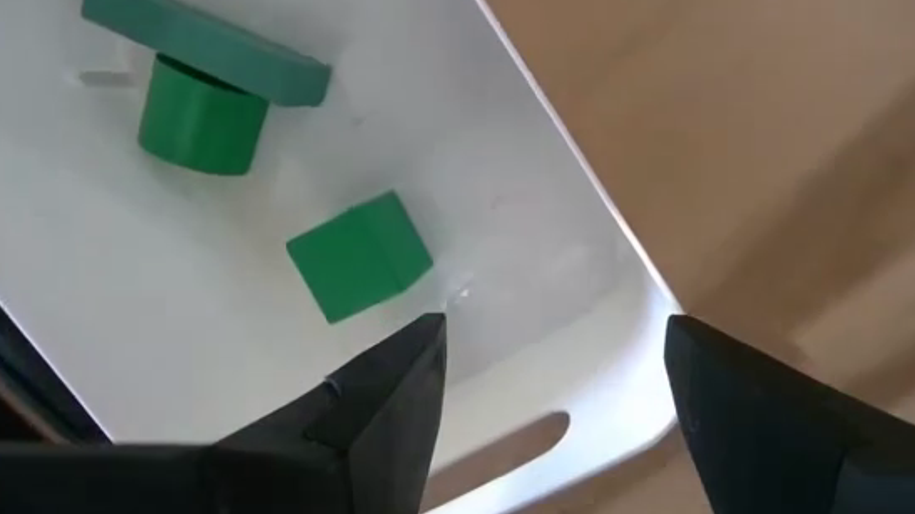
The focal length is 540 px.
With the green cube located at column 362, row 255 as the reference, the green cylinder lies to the left in the picture.
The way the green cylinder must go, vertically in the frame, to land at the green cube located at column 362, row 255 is down.
